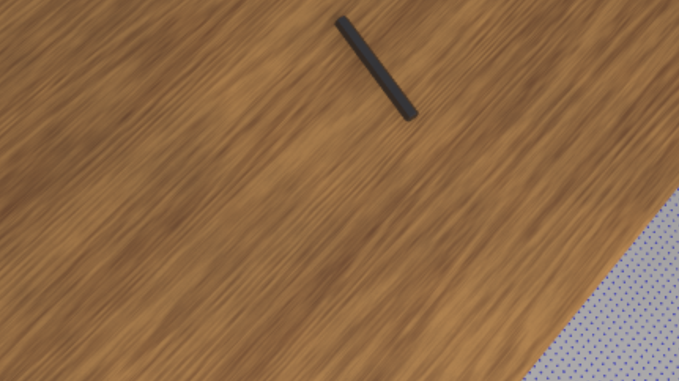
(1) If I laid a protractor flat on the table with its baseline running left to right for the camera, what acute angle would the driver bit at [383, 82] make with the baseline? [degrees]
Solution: 57
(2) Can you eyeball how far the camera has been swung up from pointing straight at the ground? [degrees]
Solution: 16
